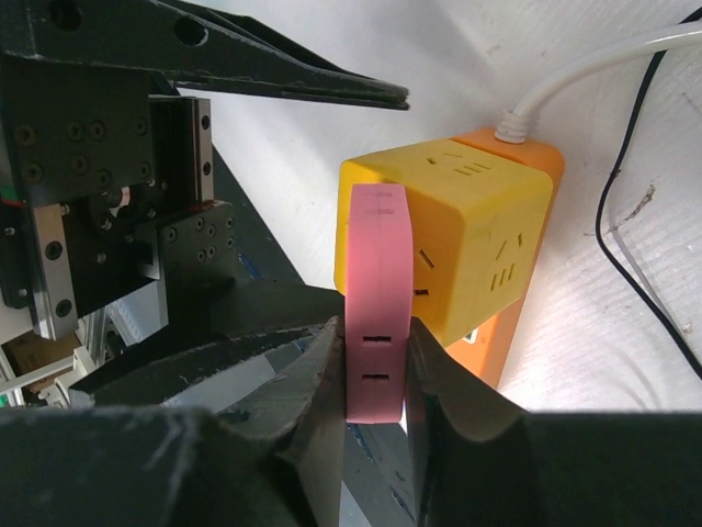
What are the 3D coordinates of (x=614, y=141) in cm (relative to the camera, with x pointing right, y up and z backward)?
(10.8, 5.0, -18.5)

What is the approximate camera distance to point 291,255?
380 millimetres

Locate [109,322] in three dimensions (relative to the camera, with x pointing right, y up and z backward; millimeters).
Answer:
(-450, -110, -901)

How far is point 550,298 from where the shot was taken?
228 mm

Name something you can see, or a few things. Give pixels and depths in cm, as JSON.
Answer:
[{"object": "orange strip", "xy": [534, 175], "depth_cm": 17.7}, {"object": "pink plug", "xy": [378, 275], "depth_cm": 12.0}, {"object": "yellow socket cube", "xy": [465, 225], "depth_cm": 14.5}]

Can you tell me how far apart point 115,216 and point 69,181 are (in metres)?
0.03

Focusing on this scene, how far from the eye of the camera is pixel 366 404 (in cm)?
12.9

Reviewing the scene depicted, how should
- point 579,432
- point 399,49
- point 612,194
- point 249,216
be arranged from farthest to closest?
point 249,216, point 399,49, point 612,194, point 579,432

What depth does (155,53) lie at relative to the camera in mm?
137

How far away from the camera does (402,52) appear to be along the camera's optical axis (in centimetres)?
24.2

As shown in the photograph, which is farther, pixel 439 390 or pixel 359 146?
pixel 359 146

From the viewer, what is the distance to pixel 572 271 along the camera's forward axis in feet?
0.71

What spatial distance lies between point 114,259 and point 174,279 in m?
0.02

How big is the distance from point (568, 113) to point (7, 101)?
19.4 centimetres

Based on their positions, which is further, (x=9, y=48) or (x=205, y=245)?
(x=205, y=245)

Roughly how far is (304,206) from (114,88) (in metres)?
0.20

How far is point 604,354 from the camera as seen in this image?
217 millimetres

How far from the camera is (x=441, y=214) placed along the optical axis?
0.15 metres
